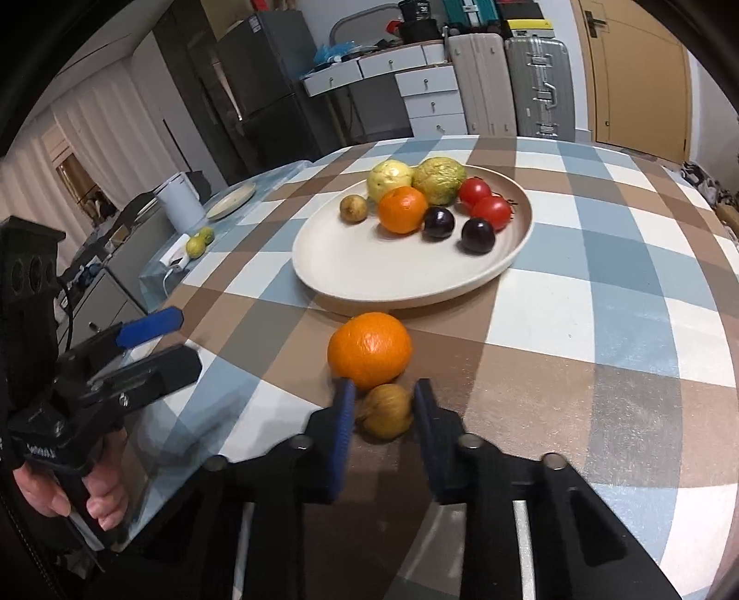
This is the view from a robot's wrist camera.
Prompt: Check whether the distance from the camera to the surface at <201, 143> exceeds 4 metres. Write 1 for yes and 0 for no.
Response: 0

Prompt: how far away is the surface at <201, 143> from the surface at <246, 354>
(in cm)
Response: About 313.9 centimetres

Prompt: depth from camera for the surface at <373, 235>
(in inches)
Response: About 9.7 inches

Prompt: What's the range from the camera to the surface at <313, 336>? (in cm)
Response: About 19.2 centimetres

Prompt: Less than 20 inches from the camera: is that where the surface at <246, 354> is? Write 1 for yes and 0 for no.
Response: 1

